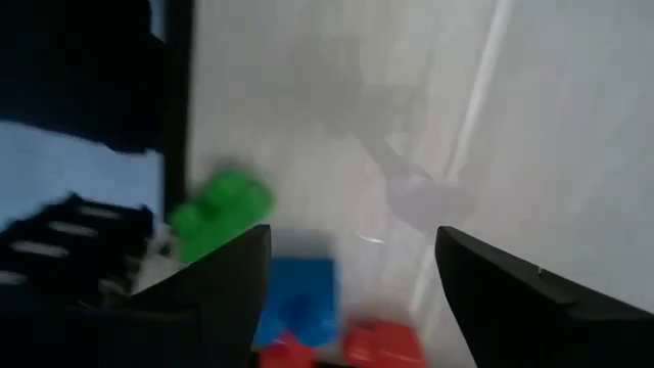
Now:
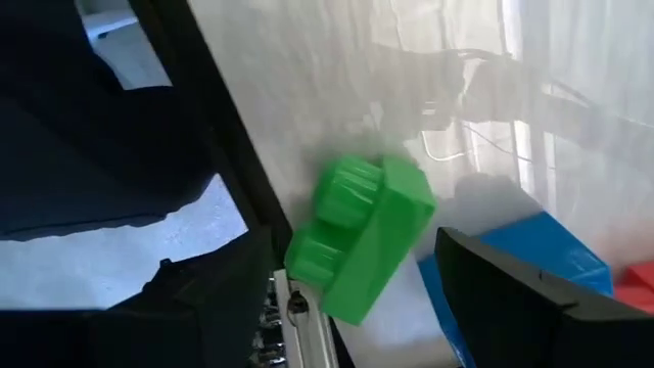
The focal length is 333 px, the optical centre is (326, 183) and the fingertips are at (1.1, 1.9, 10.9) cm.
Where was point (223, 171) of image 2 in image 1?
[165, 144]
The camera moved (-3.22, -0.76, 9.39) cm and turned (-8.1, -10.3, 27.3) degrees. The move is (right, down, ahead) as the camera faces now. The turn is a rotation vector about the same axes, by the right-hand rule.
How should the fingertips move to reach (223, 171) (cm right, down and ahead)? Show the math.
Match in image 1: (165, 144)
Lens distortion: small
Without the rotation = (165, 144) rotated by (8.1, 10.3, -27.3) degrees = (220, 162)
Parallax in y = 162 − 171 = -9 px, too small to triangulate
Depth ≈ 14.2 cm
Right of the camera = (x − centre x) × depth ÷ focal length = (223 − 326) × 14.2 ÷ 333 = -4.4 cm
Down from the camera = (y − centre y) × depth ÷ focal length = (171 − 183) × 14.2 ÷ 333 = -0.5 cm
From the fingertips = (right, down, depth) − fingertips = (-4.4, -0.5, 14.2) − (1.1, 1.9, 10.9) = (-5.5, -2.4, 3.3) cm
If I closed now, would that point be between the fingertips? no
